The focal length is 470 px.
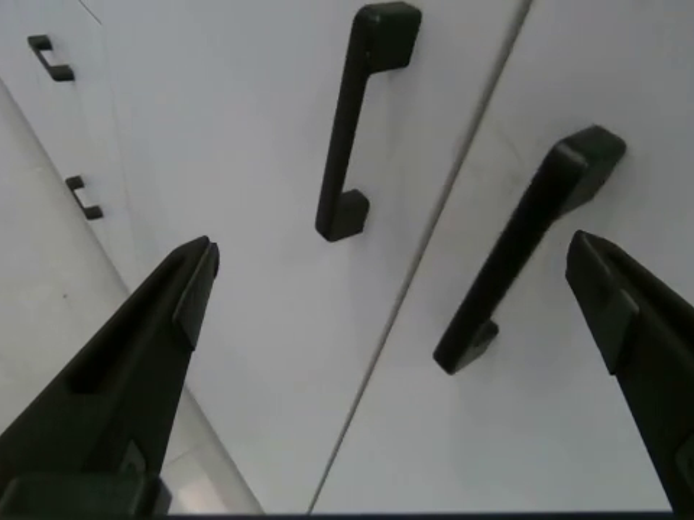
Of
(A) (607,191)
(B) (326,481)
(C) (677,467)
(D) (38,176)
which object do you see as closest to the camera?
(C) (677,467)

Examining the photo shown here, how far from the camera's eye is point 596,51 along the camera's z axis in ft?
0.422

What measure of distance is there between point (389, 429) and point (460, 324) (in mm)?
142

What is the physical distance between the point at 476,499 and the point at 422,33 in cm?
22.0

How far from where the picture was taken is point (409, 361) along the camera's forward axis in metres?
0.246

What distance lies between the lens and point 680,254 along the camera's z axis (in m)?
0.128

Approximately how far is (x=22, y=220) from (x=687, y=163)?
44.07 inches

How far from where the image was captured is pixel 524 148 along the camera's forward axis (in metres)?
0.155

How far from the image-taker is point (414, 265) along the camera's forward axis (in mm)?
221

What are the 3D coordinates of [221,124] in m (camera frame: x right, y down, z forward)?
(-0.092, -0.098, 0.343)

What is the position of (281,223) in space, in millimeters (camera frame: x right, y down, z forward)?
(-45, -25, 317)

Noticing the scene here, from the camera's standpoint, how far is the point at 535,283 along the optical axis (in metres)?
0.170

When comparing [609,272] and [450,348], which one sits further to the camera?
[450,348]

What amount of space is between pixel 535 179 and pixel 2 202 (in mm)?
1147

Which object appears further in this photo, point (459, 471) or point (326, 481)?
point (326, 481)

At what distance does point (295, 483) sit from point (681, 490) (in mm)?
464

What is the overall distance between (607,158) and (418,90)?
82mm

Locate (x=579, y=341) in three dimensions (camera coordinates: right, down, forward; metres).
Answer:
(0.082, 0.029, 0.163)

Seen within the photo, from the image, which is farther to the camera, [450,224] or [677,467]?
[450,224]

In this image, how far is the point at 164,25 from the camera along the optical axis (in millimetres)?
360

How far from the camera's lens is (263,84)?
277 mm

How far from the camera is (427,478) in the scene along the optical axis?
0.882 feet

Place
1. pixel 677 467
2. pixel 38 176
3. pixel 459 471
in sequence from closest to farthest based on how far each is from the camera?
pixel 677 467 < pixel 459 471 < pixel 38 176
